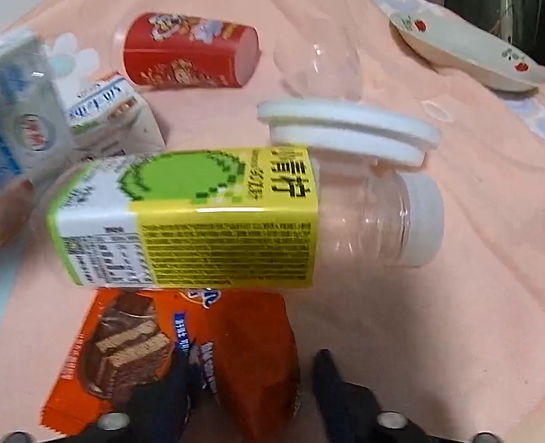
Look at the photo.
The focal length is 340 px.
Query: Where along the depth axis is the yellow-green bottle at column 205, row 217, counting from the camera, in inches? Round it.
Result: 4 in
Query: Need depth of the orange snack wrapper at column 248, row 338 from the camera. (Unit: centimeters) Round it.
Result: 11 cm
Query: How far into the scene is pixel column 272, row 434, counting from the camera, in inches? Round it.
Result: 4 in
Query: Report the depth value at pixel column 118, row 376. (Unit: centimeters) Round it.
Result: 11 cm
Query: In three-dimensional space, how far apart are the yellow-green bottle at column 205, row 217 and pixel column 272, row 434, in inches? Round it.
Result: 3 in
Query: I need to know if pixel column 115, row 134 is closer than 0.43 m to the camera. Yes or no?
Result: Yes
